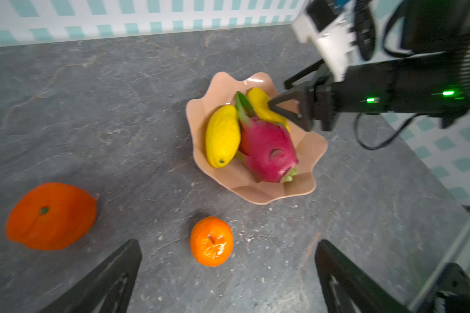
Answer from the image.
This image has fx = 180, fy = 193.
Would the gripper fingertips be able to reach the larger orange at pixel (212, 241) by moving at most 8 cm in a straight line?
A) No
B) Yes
A
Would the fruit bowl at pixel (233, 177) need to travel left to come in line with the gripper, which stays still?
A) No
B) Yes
B
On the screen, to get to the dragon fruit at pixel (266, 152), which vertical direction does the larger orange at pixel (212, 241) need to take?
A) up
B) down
A
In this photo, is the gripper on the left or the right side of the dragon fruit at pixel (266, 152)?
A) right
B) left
B
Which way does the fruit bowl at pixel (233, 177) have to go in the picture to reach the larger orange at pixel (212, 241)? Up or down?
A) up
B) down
B
